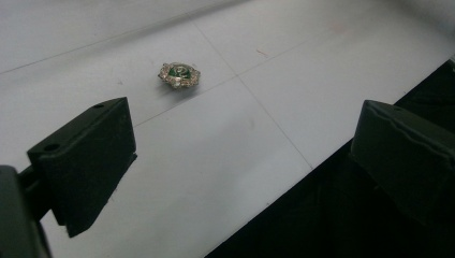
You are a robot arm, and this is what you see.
[request] Find the depth of the silver crest badge. I need it in cm.
[reply] 19.7 cm
[request] The silver crest badge less wide than 5 cm?
[reply] yes
